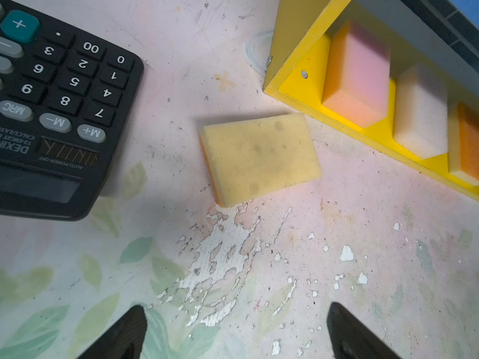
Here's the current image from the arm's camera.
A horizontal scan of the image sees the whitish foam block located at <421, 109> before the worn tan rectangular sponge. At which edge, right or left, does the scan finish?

Left.

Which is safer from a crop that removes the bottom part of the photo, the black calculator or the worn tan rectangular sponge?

The black calculator.

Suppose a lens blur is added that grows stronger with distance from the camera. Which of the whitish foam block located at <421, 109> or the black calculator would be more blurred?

The whitish foam block.

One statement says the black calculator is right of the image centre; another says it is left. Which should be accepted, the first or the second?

The second.

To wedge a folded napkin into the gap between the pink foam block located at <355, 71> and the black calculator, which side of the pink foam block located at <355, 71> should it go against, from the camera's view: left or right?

Left.

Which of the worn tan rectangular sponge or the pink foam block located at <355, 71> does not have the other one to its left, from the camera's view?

The worn tan rectangular sponge.

